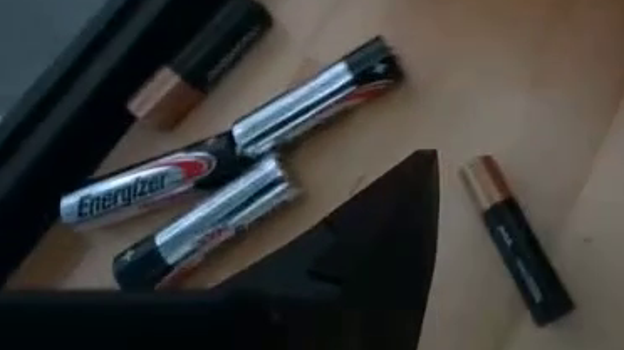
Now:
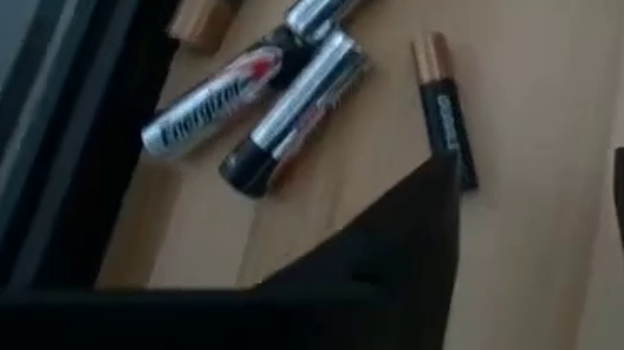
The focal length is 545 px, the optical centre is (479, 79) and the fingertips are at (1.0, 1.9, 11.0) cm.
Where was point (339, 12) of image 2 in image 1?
[285, 136]
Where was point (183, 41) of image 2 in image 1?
[139, 118]
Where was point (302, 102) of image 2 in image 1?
[217, 217]
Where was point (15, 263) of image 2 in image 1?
out of view
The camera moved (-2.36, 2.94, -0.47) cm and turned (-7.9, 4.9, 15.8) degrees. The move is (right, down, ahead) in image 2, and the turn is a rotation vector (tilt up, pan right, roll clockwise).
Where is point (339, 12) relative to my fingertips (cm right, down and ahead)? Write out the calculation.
In image 1: (285, 136)
Lens distortion: small
Without the rotation = (285, 136) rotated by (7.9, -4.9, -15.8) degrees = (247, 120)
Parallax in y = 120 − 12 = 108 px
Pixels from centre = 120 − 79 = 41 px
Depth = (focal length × move down − pixels from centre × move ahead) / parallax = (545 × 2.94 − 41 × (-0.47)) / 108 = (1602.3 − (-19.27)) / 108 = 1621.57 / 108 = 15.0 cm
Right of the camera = (x − centre x) × depth / focal length = (339 − 479) × 15.0 / 545 = -3.9 cm
Down from the camera = (y − centre y) × depth / focal length = (12 − 79) × 15.0 / 545 = -1.8 cm
From the fingertips = (right, down, depth) − fingertips = (-3.9, -1.8, 15.0) − (1.0, 1.9, 11.0) = (-4.9, -3.7, 4.0) cm
Would the fingertips close on that exact spot? no
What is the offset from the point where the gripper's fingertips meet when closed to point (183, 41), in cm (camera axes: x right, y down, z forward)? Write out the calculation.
In image 1: (139, 118)
Lens distortion: small
Without the rotation = (139, 118) rotated by (7.9, -4.9, -15.8) degrees = (91, 146)
Parallax in y = 146 − 41 = 105 px
Pixels from centre = 146 − 79 = 67 px
Depth = (focal length × move down − pixels from centre × move ahead) / parallax = (545 × 2.94 − 67 × (-0.47)) / 105 = (1602.3 − (-31.49)) / 105 = 1633.79 / 105 = 15.6 cm
Right of the camera = (x − centre x) × depth / focal length = (183 − 479) × 15.6 / 545 = -8.5 cm
Down from the camera = (y − centre y) × depth / focal length = (41 − 79) × 15.6 / 545 = -1.1 cm
From the fingertips = (right, down, depth) − fingertips = (-8.5, -1.1, 15.6) − (1.0, 1.9, 11.0) = (-9.5, -3.0, 4.6) cm
Would the fingertips close on that exact spot? no
